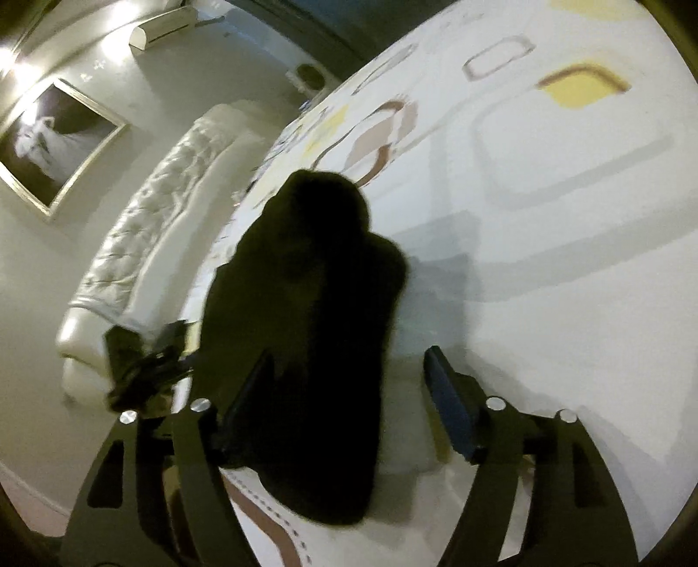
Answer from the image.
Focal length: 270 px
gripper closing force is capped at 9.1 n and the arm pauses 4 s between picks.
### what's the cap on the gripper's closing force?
the closing force is capped at 9.1 n.

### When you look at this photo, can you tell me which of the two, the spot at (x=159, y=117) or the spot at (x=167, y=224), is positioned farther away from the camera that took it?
spot at (x=159, y=117)

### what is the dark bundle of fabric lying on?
it's lying on a white sheet with a printed pattern.

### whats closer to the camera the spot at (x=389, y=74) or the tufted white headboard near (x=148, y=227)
spot at (x=389, y=74)

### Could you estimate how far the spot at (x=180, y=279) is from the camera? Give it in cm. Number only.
101.1

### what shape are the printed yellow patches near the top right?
they're roughly squarish with rounded corners.

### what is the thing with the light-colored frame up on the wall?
it's a framed picture.

